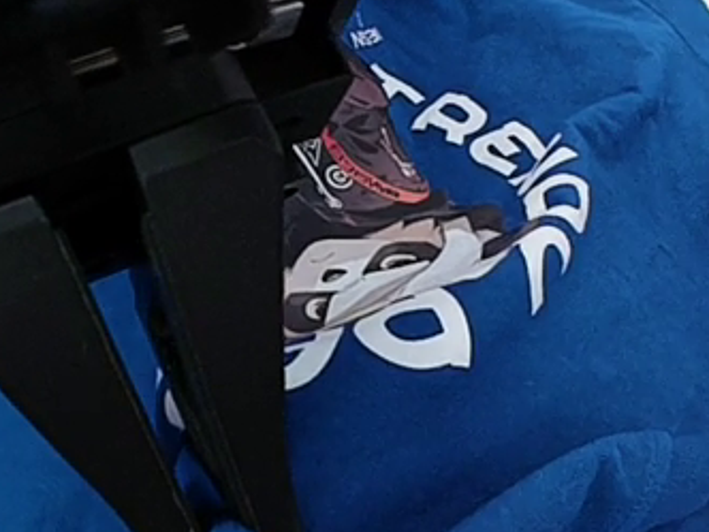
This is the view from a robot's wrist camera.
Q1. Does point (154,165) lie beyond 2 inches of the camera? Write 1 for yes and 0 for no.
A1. 1

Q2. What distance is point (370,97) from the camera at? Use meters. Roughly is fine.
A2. 0.29 meters.

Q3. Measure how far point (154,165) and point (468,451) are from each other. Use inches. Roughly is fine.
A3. approx 6 inches

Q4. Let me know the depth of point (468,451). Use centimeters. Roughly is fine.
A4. Point (468,451) sits about 20 centimeters away.

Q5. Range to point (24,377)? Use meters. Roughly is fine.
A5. The camera is 0.08 meters from point (24,377).

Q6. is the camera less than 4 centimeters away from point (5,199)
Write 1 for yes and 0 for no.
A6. 0

